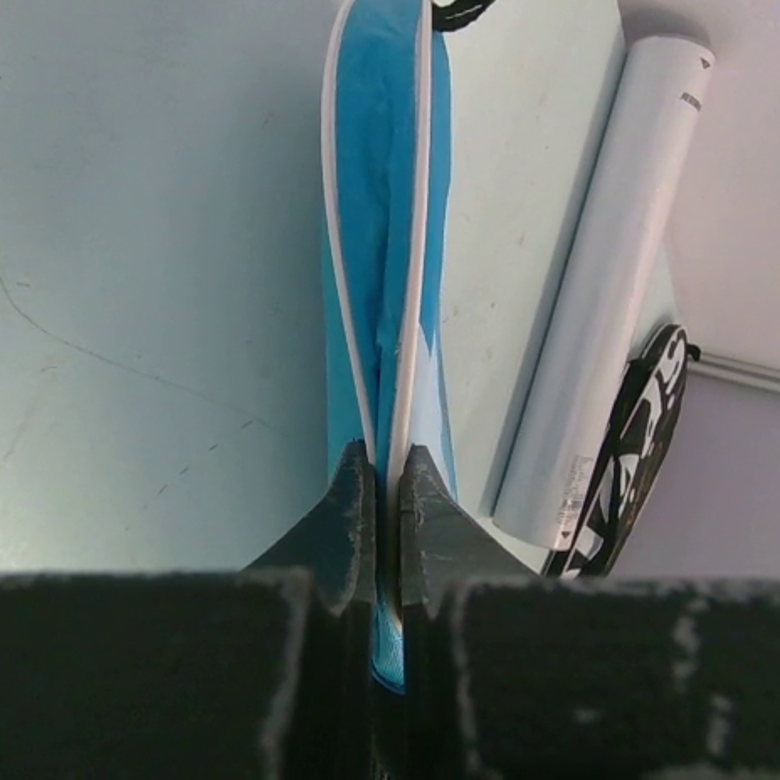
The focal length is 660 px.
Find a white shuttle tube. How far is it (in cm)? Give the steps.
Position in the image: (666, 73)
Endpoints: (530, 542), (677, 37)
Span in pixels = √((677 - 530)² + (542 - 37)²) = 526 px
Actual span ≈ 39.5 cm
Depth = focal length · actual span / span in pixels = 660 · 39.5 / 526 = 49.6 cm
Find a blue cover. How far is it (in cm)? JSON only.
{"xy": [374, 162], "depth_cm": 14.5}
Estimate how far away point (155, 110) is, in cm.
21.9
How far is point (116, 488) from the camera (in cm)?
24.8
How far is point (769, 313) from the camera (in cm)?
80.4
